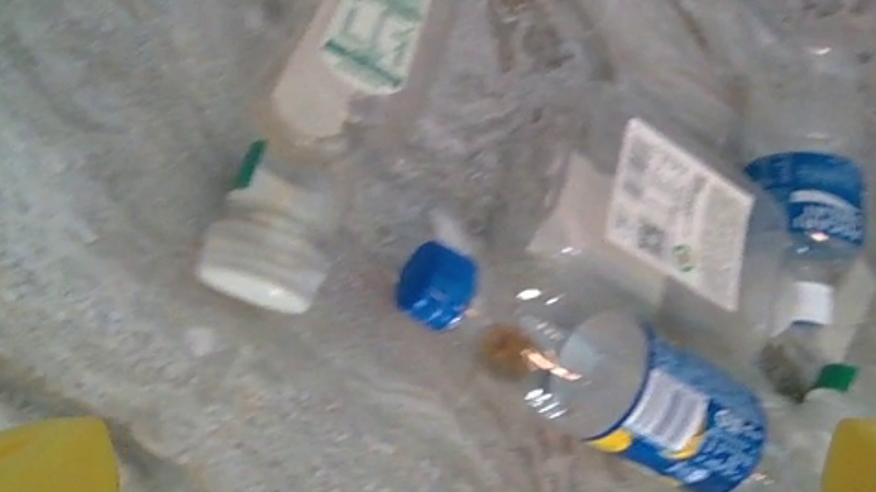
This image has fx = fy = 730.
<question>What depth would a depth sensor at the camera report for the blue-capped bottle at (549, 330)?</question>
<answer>approximately 337 mm</answer>
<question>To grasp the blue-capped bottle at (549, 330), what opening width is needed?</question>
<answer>approximately 63 mm</answer>
